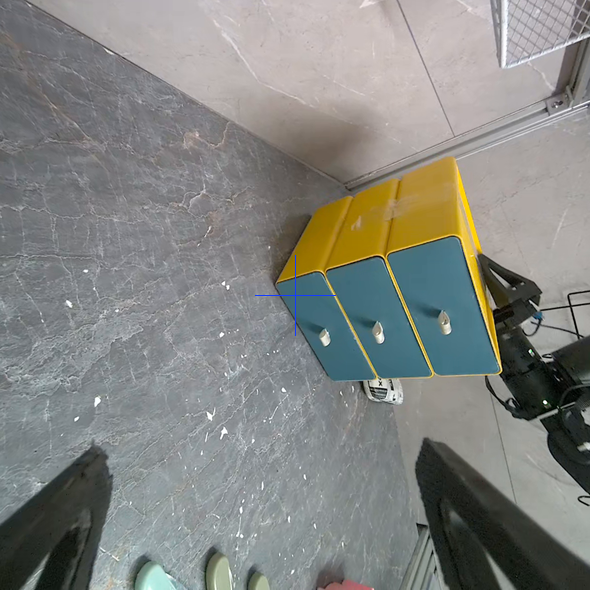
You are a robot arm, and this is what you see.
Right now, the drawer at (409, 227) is 33.4 cm from the gripper tips.
